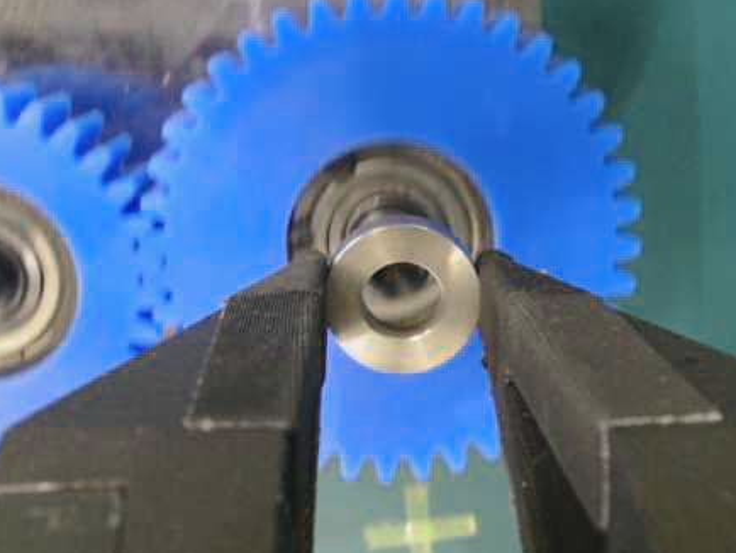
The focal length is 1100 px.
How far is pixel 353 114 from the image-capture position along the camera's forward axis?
17.9 cm

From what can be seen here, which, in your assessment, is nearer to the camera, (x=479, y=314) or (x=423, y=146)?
(x=479, y=314)

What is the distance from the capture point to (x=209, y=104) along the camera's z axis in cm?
17.8

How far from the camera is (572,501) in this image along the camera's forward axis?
120 millimetres

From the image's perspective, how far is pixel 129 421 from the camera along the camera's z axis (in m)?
0.091

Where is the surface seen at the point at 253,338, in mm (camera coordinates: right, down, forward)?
(-12, 6, 114)

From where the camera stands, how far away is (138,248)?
185 millimetres

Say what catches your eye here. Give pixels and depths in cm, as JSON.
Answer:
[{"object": "blue gear", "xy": [550, 170], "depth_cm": 18.4}, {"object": "small silver washer", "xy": [401, 294], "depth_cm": 16.3}]

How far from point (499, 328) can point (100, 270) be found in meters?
0.077

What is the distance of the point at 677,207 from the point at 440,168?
0.092 metres

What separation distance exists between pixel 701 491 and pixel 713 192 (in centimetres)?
18.3

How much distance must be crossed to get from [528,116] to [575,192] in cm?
1.5

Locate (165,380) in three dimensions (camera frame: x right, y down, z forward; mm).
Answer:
(-19, 10, 101)

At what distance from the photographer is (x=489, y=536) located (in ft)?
0.888

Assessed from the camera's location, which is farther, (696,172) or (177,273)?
(696,172)

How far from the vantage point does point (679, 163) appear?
0.251 meters

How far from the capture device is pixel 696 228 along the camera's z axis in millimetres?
255

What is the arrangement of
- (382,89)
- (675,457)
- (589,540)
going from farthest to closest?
1. (382,89)
2. (589,540)
3. (675,457)
